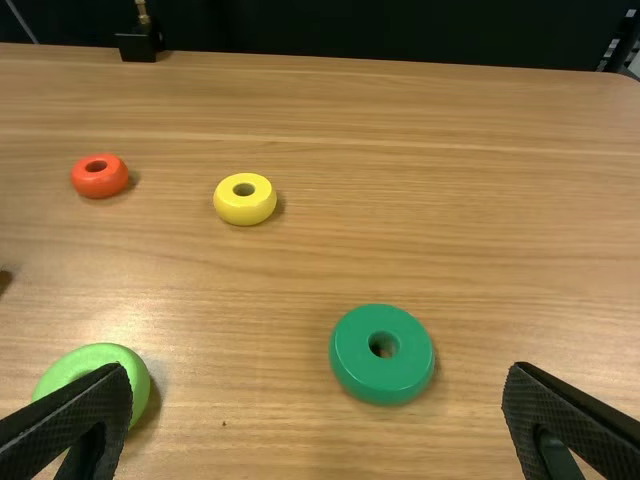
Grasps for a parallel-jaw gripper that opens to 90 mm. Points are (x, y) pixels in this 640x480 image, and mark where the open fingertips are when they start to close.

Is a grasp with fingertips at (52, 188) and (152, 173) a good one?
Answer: Yes

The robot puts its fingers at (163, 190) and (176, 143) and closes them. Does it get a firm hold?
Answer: No

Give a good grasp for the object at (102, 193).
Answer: [[61, 195], [142, 171]]

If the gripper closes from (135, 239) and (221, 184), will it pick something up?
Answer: No

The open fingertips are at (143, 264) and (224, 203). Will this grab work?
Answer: No

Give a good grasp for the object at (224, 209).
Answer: [[202, 209], [289, 201]]

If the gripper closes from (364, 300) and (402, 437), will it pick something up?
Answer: Yes

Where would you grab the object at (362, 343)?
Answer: [[313, 336], [448, 386]]

